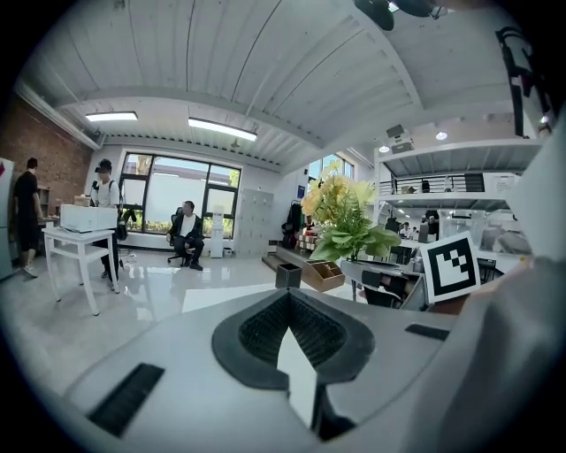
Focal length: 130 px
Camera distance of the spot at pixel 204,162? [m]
Approximately 3.269 m
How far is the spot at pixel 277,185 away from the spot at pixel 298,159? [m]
Approximately 1.152 m
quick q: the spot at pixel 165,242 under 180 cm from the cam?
No
